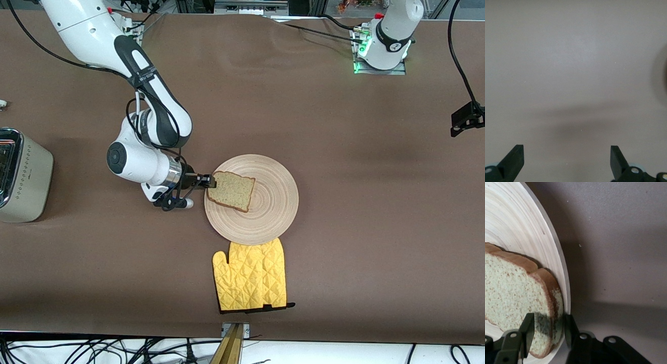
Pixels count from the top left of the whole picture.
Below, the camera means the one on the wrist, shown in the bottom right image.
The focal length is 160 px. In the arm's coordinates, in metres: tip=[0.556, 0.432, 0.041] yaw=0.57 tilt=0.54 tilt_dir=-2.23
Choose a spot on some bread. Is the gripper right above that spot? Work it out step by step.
Bread: pixel (510, 288)
Where the gripper would land: (550, 322)
Error right in the image ≈ -0.048 m
Error up in the image ≈ 0.029 m
Image right, in the arm's axes = (cos(yaw), sin(yaw)) = (cos(0.57), sin(0.57)) = (0.842, 0.540)
Image up, in the arm's axes = (-sin(yaw), cos(yaw)) = (-0.540, 0.842)
Move = error right * image right + error up * image up = -0.048 * (0.842, 0.540) + 0.029 * (-0.540, 0.842) = (-0.056, -0.002) m
New position = tip + move = (0.556, 0.432) + (-0.056, -0.002) = (0.500, 0.430) m
Distance to move = sqrt((-0.056)^2 + (-0.002)^2) = 0.056 m
Lined up (within 0.02 m)? 0.056 >= 0.02, so no
